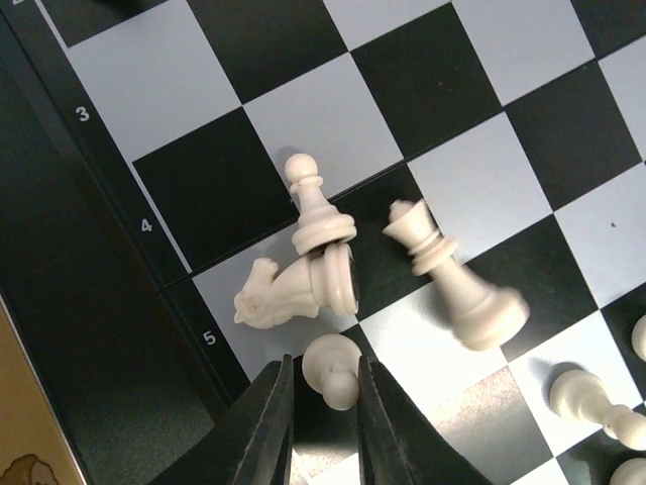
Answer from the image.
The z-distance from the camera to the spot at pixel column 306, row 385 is 10.6 cm.
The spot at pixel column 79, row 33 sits 9.8 cm from the camera.
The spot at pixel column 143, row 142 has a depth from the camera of 10.0 cm.
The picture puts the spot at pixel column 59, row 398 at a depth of 11.4 cm.
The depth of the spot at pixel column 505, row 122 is 10.9 cm.
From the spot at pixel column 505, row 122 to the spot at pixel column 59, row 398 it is 14.9 cm.
